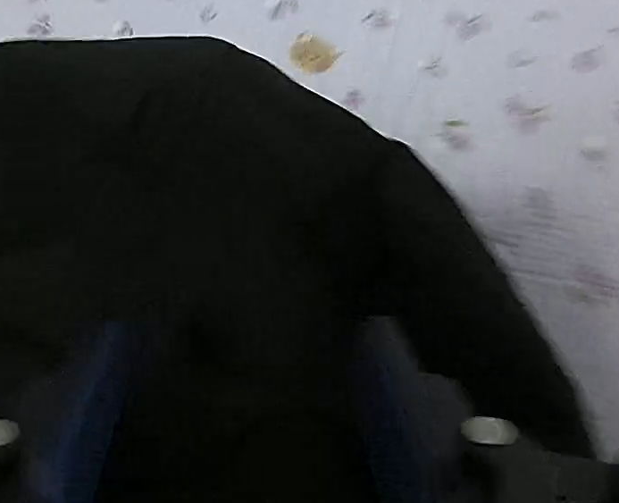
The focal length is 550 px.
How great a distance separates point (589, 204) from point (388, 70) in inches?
3.98

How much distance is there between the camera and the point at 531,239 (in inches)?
7.79

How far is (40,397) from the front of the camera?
0.091 m

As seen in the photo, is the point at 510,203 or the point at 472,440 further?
the point at 510,203

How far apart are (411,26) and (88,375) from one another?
203 millimetres

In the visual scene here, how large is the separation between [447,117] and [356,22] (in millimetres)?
63

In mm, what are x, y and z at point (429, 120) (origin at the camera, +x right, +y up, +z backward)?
(49, 52, -217)

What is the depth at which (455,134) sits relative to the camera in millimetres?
214

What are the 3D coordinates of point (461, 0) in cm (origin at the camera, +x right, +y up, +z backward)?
(7.4, 11.5, -23.3)

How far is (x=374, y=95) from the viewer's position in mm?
223

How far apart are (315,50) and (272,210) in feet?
0.328

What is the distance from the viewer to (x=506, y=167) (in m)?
0.208

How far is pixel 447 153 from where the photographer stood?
21.2 centimetres

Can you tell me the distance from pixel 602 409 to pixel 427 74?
0.498 feet

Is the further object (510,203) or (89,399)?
(510,203)

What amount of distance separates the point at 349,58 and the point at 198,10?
0.082 meters

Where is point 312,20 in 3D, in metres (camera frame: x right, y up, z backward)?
(0.003, 0.106, -0.239)

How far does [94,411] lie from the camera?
93 millimetres

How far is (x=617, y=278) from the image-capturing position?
0.614 feet

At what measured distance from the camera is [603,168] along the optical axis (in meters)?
0.201
